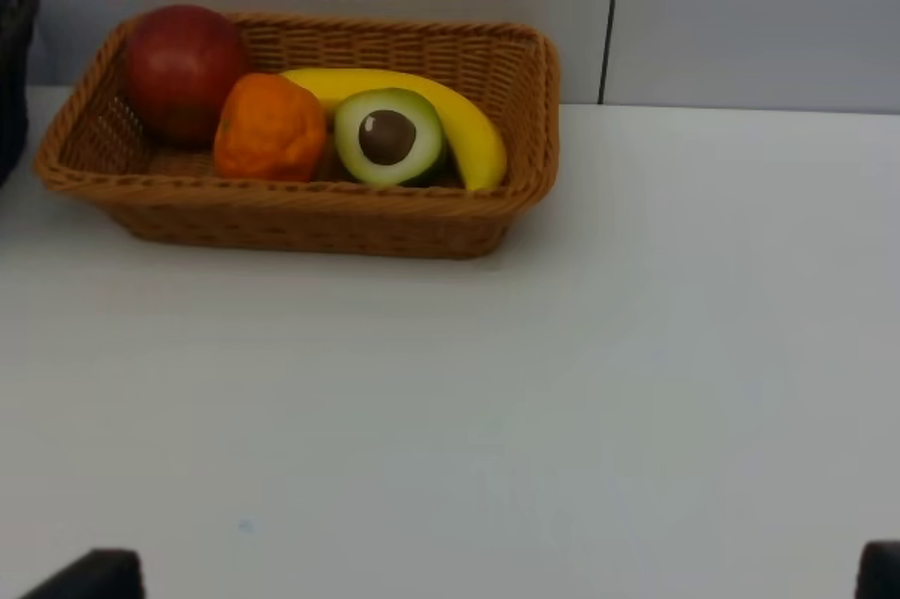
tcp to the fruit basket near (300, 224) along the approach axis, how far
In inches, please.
16.2
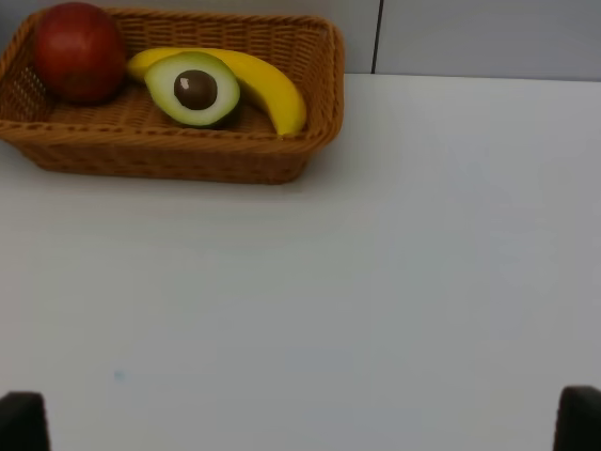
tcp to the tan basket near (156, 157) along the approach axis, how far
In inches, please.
16.2
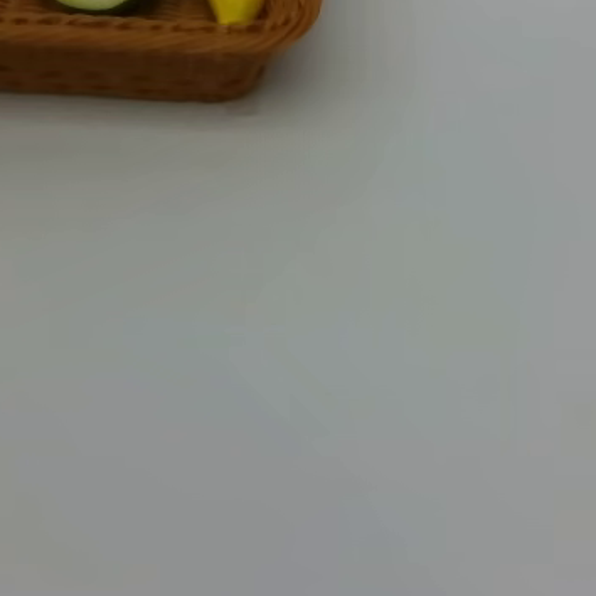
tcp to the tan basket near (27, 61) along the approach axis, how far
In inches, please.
16.2
